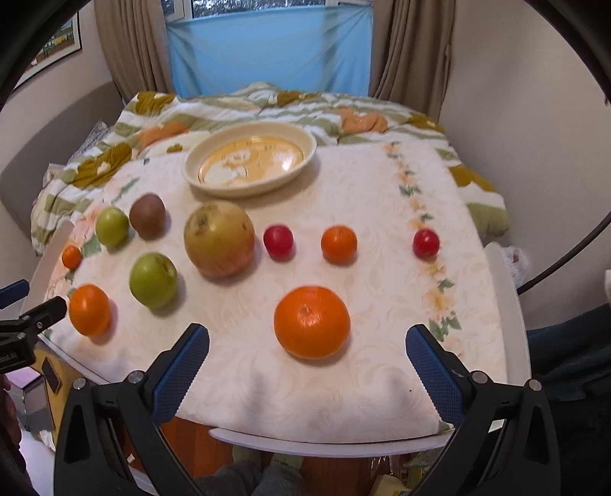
Along the viewing direction, how far away is the surface at x=263, y=230?
[a] 26 cm [b] 13 cm [c] 53 cm

a

Along the viewing direction, how far away is the surface at x=405, y=89?
[a] 50 cm [b] 105 cm

b

Along the viewing direction, how far away is the surface at x=164, y=358?
[a] 7 cm [b] 25 cm [c] 14 cm

a

Along the viewing direction, how far away is the surface at x=253, y=405?
[a] 29 cm [b] 16 cm [c] 9 cm [d] 54 cm

b

Along the viewing direction, how far away is the surface at x=328, y=89?
[a] 447 cm [b] 123 cm [c] 234 cm [d] 64 cm

b

Along the viewing direction, how far away is the surface at x=209, y=378?
[a] 17 cm [b] 25 cm

a

